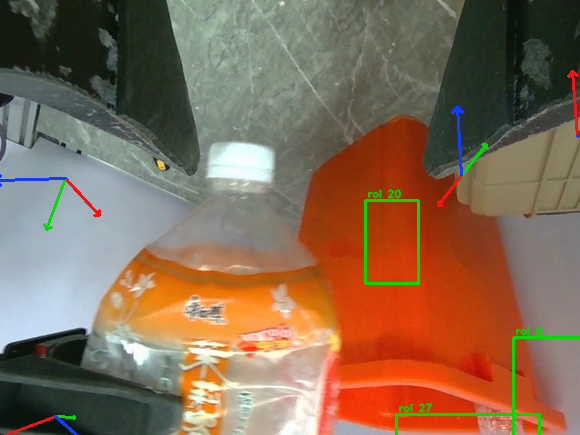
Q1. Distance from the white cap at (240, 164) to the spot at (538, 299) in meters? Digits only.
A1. 0.565

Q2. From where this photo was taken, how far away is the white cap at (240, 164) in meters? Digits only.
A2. 0.171

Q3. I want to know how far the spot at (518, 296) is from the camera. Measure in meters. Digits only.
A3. 0.584

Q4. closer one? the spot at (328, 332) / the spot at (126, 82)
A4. spot at (126, 82)

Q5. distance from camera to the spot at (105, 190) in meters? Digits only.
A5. 0.807

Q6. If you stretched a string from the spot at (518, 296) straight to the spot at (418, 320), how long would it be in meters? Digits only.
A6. 0.295

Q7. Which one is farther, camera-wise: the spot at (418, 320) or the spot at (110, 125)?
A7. spot at (418, 320)

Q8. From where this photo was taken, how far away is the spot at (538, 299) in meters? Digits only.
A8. 0.560

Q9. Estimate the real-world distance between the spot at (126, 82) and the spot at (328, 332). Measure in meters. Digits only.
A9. 0.116

